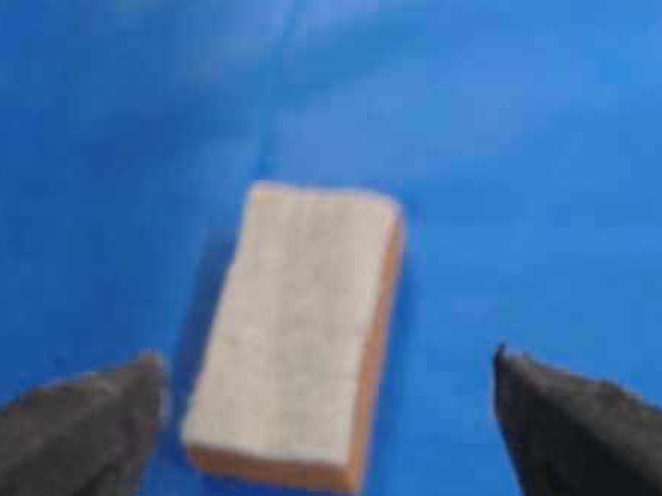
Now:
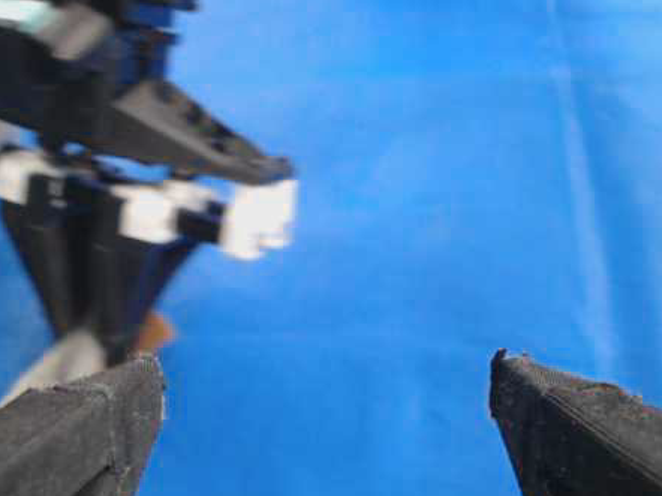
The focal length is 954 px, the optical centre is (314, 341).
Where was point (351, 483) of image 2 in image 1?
hidden
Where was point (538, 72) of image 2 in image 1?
out of view
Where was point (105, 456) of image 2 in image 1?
on the gripper
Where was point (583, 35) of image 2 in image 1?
out of view
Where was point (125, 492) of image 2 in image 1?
on the gripper
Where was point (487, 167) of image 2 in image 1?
out of view
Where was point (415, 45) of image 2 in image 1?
out of view
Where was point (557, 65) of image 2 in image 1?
out of view
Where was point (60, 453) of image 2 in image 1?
on the gripper
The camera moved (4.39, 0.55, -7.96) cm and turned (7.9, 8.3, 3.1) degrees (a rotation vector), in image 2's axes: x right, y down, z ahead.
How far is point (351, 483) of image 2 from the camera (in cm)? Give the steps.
In image 1: hidden, so can't triangulate
Estimated depth ≈ 39.8 cm
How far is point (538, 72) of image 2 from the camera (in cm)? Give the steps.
In image 1: out of view, so can't triangulate
Estimated depth ≈ 52.7 cm
